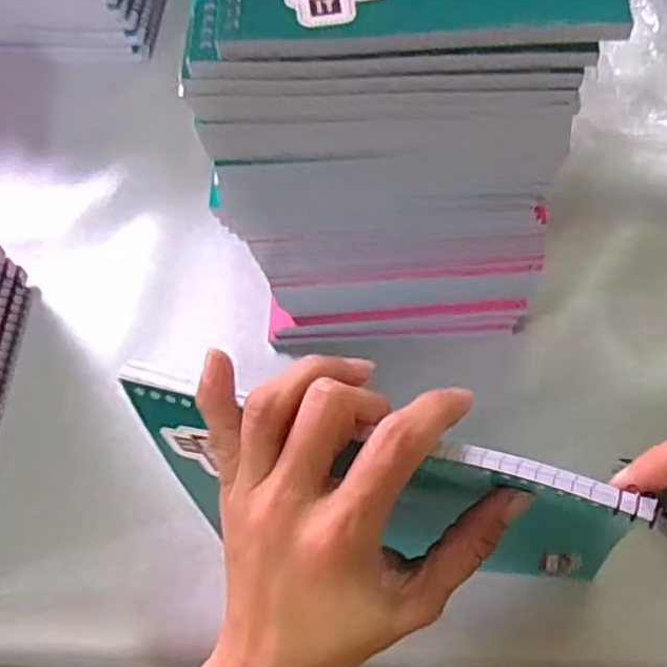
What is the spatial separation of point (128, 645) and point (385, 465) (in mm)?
220

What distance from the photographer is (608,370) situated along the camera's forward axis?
15.12 inches

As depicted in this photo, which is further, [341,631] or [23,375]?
[23,375]

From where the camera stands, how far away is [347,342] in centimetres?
43.4

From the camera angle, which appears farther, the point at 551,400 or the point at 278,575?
the point at 551,400

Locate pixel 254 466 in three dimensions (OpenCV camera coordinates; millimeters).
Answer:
(-25, 46, 241)

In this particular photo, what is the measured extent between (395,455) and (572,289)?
0.247 metres

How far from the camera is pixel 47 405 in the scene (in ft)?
1.458

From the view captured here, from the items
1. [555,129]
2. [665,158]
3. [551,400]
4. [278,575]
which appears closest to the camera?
[278,575]

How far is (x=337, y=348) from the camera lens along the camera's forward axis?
1.429 feet

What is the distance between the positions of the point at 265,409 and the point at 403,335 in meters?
0.208

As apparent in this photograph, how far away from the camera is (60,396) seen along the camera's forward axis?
1.464 ft

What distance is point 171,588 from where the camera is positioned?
1.213 feet

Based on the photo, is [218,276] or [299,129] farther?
[218,276]

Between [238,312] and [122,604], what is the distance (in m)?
0.179

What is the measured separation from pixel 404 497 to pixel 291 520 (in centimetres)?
4.9

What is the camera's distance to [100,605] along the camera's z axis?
0.381m

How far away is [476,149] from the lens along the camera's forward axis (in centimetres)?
28.4

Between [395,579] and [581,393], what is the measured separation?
0.192 meters

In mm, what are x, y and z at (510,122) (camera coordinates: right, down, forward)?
(72, -82, 273)

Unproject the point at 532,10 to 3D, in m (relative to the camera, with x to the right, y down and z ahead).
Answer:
(0.075, -0.118, 0.256)

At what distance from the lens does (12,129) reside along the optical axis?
56.1 cm

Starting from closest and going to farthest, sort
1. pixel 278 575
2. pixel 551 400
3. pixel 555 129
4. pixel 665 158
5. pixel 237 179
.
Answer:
pixel 278 575 → pixel 555 129 → pixel 237 179 → pixel 551 400 → pixel 665 158
